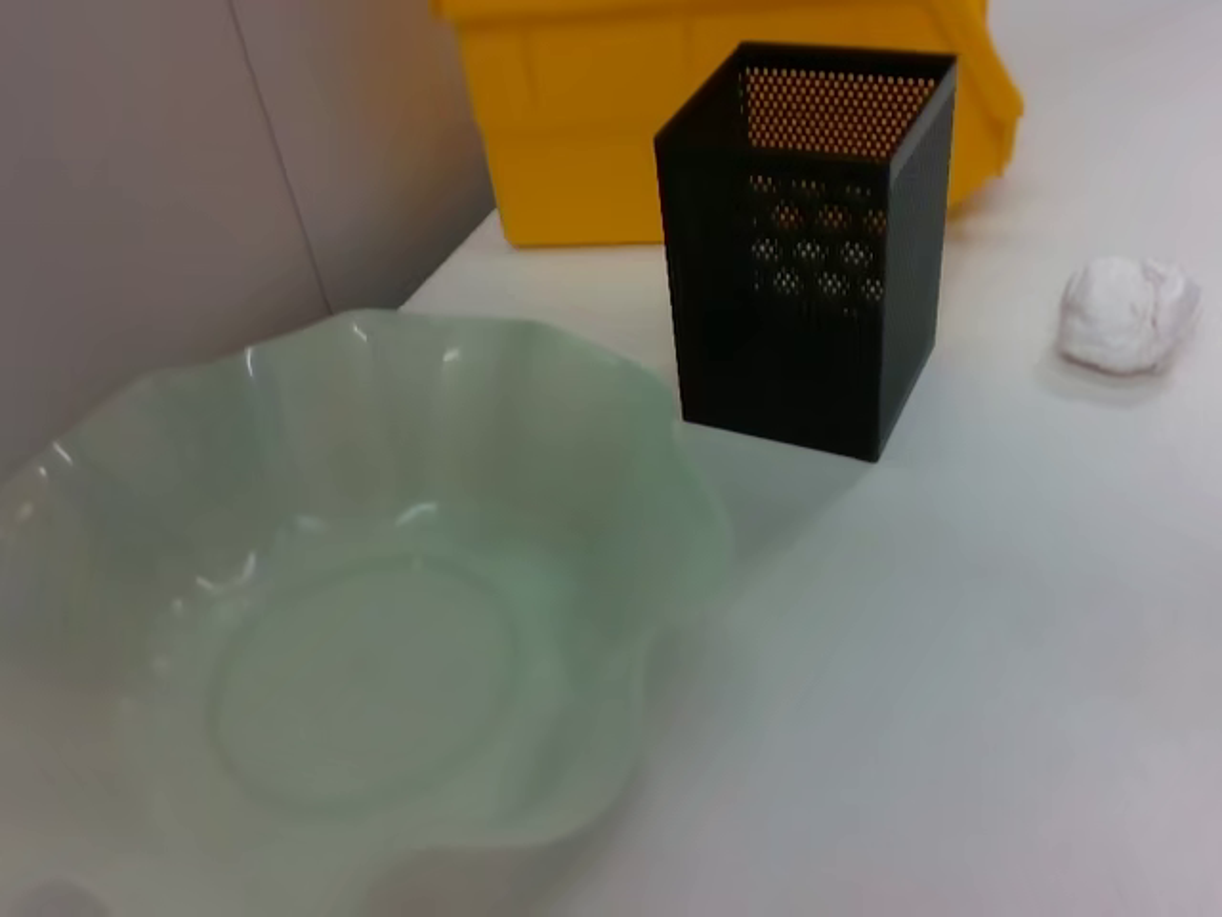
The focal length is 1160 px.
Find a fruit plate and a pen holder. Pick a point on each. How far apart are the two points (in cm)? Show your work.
Fruit plate: pixel (361, 669), depth ≈ 34.2 cm
Pen holder: pixel (810, 289), depth ≈ 35.2 cm
Gap across the image ≈ 17.5 cm
Depth gap = 35.2 − 34.2 = 1.0 cm
Total distance = √(gap across the image² + depth gap²) = √(17.5² + 1.0²) = 17.5 cm
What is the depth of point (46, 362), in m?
0.38
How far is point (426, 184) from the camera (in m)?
0.56
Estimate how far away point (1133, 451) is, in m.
0.37
